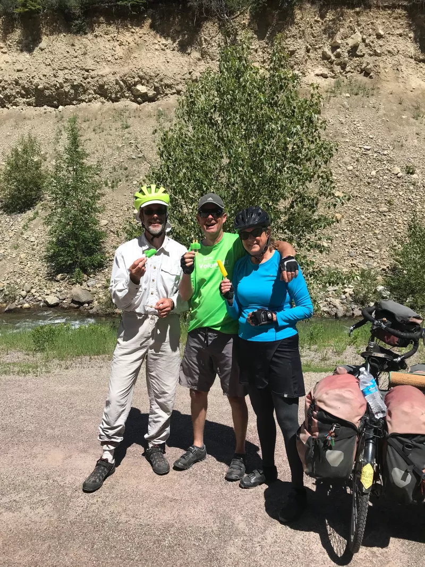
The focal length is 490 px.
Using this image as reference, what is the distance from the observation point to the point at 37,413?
5.70m

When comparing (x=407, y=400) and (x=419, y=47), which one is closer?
(x=407, y=400)

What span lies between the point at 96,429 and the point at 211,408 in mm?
1513

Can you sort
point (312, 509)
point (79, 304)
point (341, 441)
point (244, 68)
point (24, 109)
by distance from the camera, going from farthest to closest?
1. point (24, 109)
2. point (79, 304)
3. point (244, 68)
4. point (312, 509)
5. point (341, 441)

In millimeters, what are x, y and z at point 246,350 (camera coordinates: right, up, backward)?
(266, -532, -3850)

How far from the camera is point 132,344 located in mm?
4289

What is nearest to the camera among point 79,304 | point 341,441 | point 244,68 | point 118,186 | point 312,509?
point 341,441

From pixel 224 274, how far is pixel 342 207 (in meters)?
22.1

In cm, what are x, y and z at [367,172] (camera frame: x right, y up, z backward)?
(814, 581, -2566)

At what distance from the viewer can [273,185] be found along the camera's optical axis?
41.8ft

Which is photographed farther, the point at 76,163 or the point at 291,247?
the point at 76,163

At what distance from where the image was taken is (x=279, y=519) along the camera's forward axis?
11.8 feet

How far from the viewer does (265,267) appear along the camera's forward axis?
12.5 feet

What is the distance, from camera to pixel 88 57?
111ft

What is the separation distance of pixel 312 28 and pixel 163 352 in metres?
32.9

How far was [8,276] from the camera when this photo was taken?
2278 cm

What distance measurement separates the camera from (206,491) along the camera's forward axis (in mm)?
4012

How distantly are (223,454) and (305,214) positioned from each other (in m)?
9.81

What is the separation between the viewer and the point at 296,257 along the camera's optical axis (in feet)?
43.2

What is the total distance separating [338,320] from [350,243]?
6.41 metres

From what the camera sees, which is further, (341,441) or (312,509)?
(312,509)

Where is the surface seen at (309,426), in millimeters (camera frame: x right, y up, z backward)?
(643, -943, -3221)

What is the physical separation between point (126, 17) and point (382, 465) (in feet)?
121
